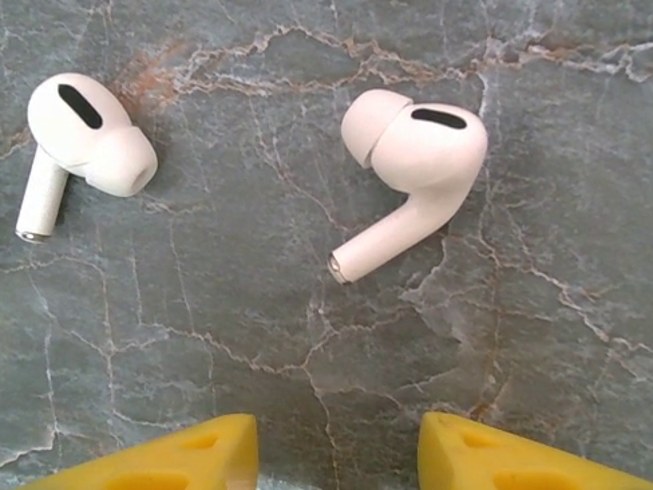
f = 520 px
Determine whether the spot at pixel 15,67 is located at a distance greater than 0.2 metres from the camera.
no
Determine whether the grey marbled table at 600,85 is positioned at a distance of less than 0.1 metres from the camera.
yes
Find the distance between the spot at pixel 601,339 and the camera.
0.085 metres
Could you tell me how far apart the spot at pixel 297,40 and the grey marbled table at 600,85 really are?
0.050 metres
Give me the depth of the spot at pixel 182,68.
0.095 metres
